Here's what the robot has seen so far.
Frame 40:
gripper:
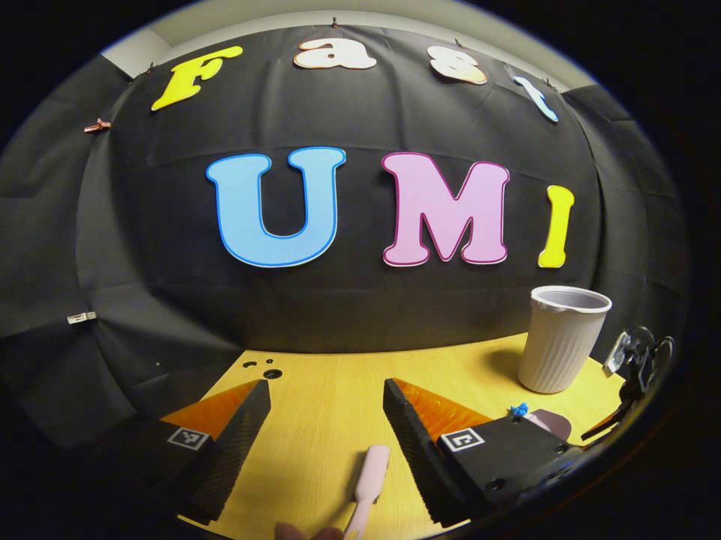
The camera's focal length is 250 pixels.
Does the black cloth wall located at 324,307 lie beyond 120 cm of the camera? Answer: Nope
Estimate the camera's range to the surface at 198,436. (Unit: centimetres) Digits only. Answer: 5.4
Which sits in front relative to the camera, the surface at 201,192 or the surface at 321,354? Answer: surface at 201,192
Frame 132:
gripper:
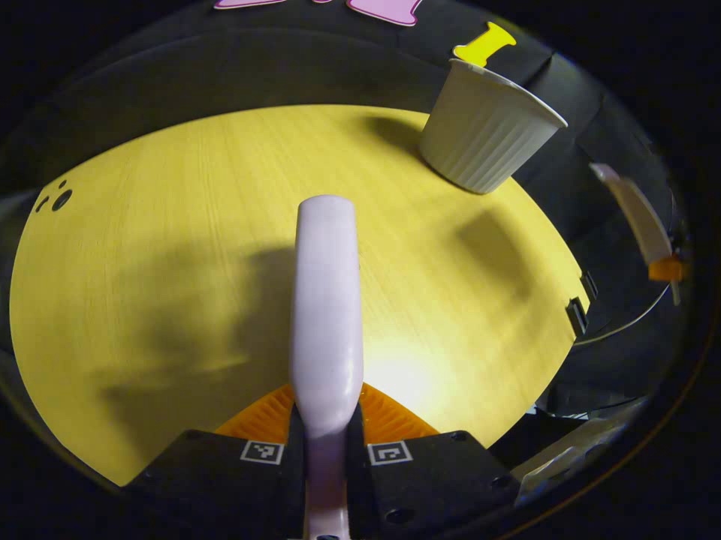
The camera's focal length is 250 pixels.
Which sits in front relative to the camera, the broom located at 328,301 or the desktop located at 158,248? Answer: broom
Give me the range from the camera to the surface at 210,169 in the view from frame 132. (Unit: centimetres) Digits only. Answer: 20.1
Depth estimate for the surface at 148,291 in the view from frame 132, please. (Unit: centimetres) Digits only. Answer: 13.4
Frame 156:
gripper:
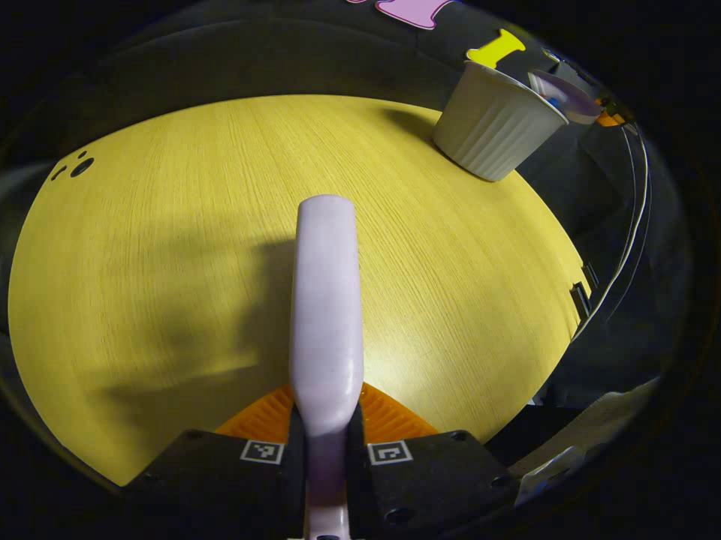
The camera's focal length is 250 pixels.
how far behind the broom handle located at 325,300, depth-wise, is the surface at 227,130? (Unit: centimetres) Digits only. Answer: 11.2
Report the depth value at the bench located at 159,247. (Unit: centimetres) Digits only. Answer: 14.2
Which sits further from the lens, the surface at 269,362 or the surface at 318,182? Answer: surface at 318,182
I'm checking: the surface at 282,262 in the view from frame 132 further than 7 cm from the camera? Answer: Yep
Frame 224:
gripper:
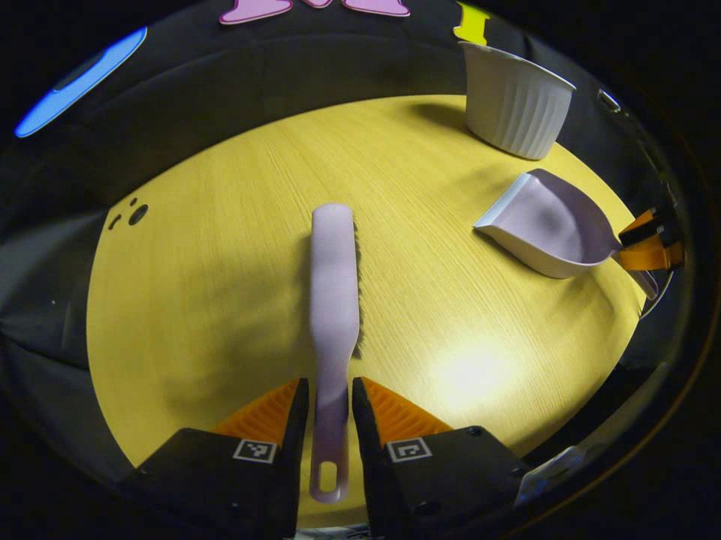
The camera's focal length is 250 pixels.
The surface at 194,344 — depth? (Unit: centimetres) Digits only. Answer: 18.2
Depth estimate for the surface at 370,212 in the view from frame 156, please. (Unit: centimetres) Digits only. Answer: 22.4
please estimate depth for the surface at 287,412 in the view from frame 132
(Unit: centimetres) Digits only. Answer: 8.6
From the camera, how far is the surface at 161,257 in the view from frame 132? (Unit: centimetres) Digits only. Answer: 14.8
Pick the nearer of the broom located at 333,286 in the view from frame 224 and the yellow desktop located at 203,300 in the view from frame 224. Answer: broom
